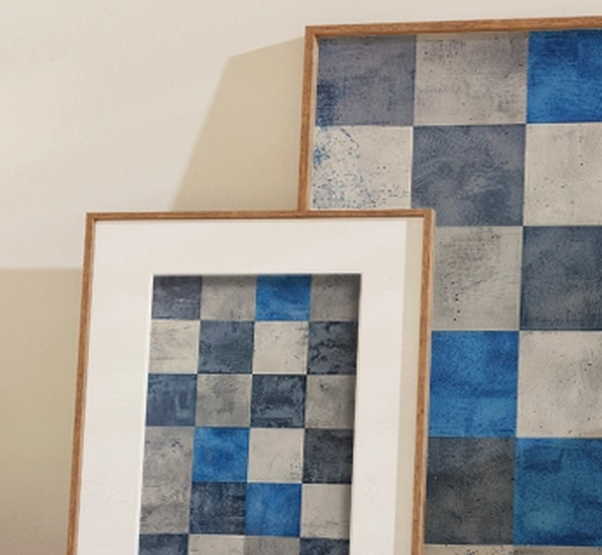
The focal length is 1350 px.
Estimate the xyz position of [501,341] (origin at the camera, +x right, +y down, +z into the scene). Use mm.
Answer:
(203, 65, 1353)

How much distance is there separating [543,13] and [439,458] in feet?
1.58

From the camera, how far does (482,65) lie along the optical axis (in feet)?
4.60

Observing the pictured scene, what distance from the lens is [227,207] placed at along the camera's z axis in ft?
4.86

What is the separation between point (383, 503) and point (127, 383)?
0.97 ft

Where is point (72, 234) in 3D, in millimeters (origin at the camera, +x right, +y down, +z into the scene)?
(-255, -48, 1528)

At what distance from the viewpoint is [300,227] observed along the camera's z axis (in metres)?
1.38

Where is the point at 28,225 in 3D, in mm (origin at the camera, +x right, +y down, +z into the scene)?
(-305, -58, 1543)

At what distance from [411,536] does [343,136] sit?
426mm

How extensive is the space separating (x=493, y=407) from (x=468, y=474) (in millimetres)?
71

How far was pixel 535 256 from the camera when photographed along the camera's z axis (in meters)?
1.36

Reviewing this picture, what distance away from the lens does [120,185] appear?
1520 mm

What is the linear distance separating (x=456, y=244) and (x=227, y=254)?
0.77 feet

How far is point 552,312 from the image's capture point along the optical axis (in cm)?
134

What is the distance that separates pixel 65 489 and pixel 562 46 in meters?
0.72

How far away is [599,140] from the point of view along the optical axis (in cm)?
136

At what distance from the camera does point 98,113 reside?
1534 millimetres

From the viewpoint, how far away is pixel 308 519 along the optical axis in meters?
1.34
